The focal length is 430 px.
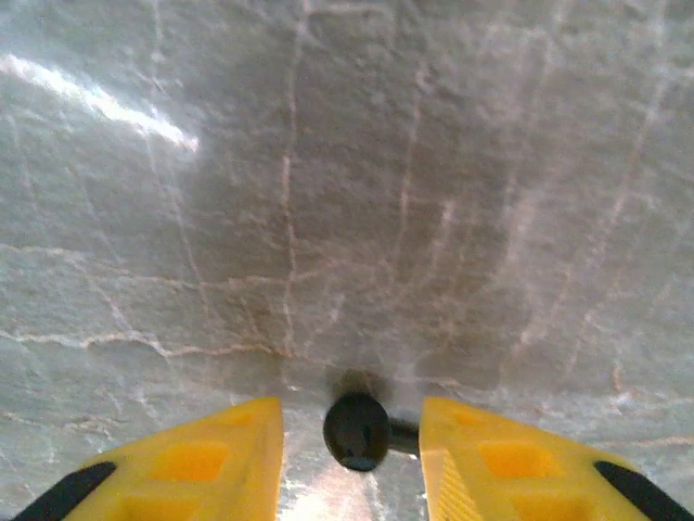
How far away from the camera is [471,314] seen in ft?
0.273

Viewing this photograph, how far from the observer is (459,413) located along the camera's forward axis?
0.082 m

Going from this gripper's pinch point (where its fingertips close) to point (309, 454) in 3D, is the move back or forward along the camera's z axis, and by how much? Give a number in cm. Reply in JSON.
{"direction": "forward", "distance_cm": 2.0}

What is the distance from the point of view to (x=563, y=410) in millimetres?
103

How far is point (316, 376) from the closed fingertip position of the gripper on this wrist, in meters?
0.012

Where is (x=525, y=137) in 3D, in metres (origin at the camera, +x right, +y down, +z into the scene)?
(0.026, -0.018, 0.062)

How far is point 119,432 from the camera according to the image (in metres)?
0.107

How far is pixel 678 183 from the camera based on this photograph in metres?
0.066

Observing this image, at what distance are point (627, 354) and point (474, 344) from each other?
3.4 centimetres

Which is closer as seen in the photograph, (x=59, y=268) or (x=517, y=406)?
(x=59, y=268)

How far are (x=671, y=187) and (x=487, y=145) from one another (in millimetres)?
32

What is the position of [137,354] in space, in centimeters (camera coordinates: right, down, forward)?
(-4.5, 2.1, 8.9)

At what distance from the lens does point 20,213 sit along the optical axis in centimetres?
6.9

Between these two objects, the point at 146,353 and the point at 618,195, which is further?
the point at 146,353

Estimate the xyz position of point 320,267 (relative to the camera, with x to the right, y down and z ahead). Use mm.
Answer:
(-6, 2, 76)

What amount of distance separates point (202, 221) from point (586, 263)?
0.067 meters

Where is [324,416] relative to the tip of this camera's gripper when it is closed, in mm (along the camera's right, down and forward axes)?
(-7, 4, 10)

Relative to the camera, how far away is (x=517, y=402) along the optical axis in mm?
100

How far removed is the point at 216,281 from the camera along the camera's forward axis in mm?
78

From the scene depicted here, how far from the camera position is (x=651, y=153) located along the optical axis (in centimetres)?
6.3

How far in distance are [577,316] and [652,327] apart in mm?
17

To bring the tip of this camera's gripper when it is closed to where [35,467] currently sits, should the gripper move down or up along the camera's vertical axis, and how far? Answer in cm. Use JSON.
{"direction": "down", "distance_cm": 2.3}

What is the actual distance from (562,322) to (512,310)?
0.011 meters

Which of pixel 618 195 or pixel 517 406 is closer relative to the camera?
pixel 618 195

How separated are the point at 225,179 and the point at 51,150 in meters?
0.026
